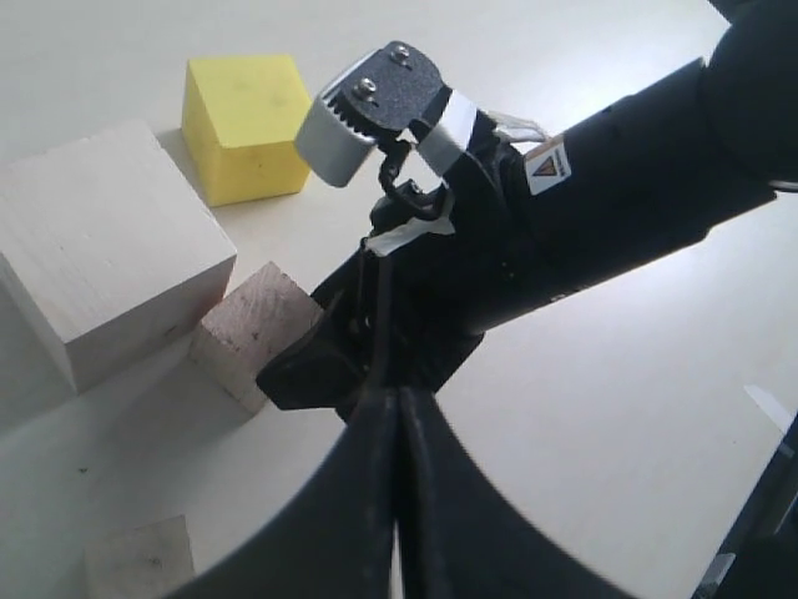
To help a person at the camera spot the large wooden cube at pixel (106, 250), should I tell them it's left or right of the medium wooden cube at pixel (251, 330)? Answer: left
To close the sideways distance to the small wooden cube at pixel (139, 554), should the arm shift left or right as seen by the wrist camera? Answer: left
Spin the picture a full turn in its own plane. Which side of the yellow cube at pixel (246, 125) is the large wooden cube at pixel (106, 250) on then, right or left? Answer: left
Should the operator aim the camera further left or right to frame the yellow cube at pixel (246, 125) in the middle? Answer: left
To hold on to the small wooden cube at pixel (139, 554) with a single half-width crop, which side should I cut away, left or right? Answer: right
